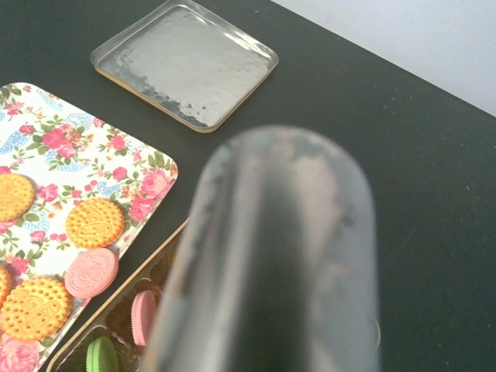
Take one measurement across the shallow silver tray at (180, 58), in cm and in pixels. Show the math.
Physical span ≈ 18.9 cm
Edge pixels: (129, 26), (247, 98)
Span in pixels = √((247 − 129)² + (98 − 26)²) = 138 px
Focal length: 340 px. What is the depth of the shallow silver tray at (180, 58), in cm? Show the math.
Depth = focal length × physical span / span in pixels = 340 × 18.9 / 138 = 46.6 cm
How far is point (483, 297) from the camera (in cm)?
36.2
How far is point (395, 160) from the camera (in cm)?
43.5
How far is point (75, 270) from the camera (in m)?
0.281
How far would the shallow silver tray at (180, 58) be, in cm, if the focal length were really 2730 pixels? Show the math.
Depth = focal length × physical span / span in pixels = 2730 × 18.9 / 138 = 373.9 cm
